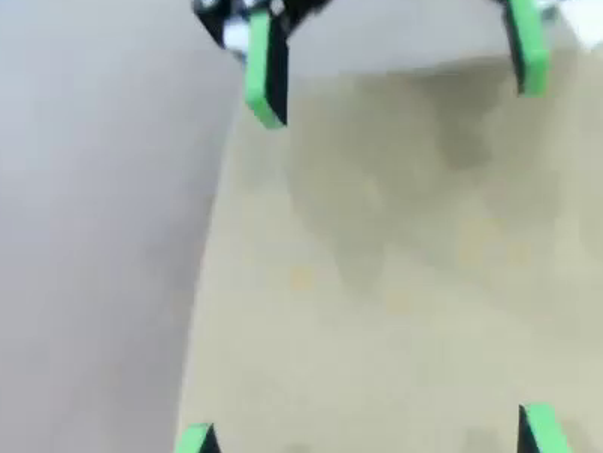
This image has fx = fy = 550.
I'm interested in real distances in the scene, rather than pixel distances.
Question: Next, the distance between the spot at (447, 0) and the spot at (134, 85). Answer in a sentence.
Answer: The spot at (134, 85) lies at a distance from the spot at (447, 0) of about 0.311 m.

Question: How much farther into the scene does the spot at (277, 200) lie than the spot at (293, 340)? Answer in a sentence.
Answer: Seen from the camera, the spot at (277, 200) lies further off than the spot at (293, 340) by about 0.036 m.

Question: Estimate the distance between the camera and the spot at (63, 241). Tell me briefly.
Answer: The depth at the spot at (63, 241) is 0.315 m.

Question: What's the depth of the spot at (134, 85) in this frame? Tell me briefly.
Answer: The depth at the spot at (134, 85) is 0.394 m.

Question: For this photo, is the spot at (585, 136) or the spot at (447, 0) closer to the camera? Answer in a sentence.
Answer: Of the spot at (585, 136) and the spot at (447, 0), nearest the camera position is the spot at (585, 136).

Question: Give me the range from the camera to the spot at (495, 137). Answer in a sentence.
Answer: Relative to the camera, the spot at (495, 137) sits at a depth of 0.217 m.

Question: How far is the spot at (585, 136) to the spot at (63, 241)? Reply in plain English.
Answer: Straight-line distance, the spot at (585, 136) to the spot at (63, 241): 0.290 m.

